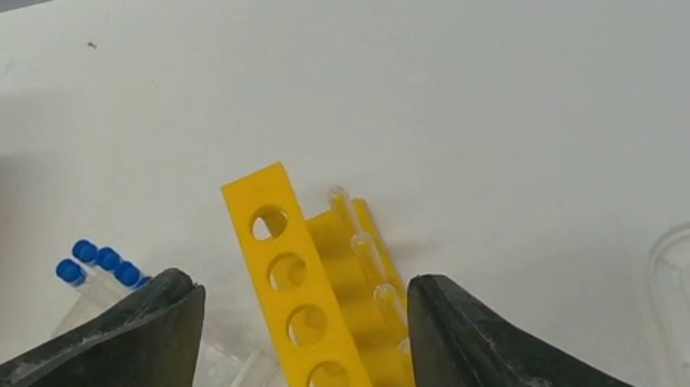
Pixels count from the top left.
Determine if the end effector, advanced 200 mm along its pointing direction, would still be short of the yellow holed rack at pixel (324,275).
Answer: No.
